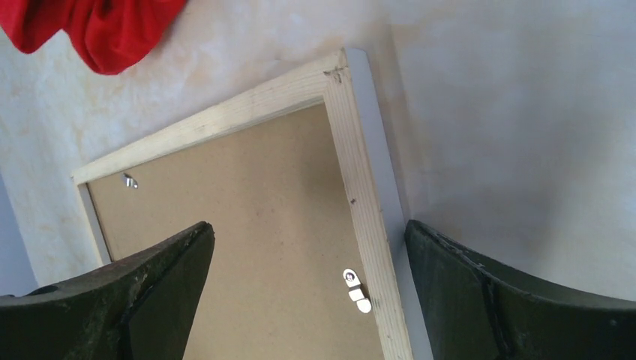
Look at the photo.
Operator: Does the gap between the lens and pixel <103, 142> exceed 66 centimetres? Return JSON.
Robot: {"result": false}
